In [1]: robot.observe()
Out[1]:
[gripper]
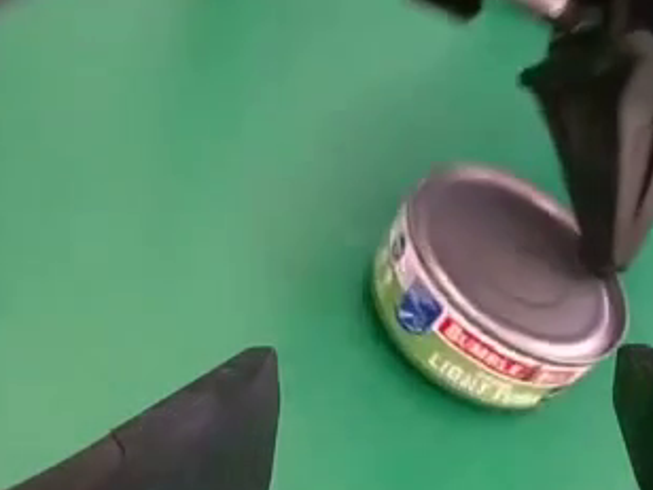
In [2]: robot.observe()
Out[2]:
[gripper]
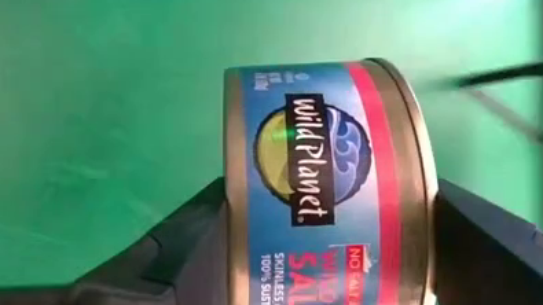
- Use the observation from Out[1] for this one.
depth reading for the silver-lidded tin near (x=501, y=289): 208 millimetres
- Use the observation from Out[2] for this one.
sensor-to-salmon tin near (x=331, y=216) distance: 88 millimetres
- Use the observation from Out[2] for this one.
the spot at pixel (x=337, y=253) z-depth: 89 millimetres
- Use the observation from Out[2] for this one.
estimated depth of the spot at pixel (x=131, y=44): 174 millimetres
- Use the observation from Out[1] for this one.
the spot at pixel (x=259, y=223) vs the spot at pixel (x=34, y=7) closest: the spot at pixel (x=259, y=223)
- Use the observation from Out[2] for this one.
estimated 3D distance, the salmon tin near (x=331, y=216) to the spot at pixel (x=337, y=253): 7 millimetres
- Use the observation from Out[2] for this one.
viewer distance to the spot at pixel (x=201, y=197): 91 millimetres
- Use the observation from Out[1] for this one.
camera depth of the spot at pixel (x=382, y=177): 291 millimetres
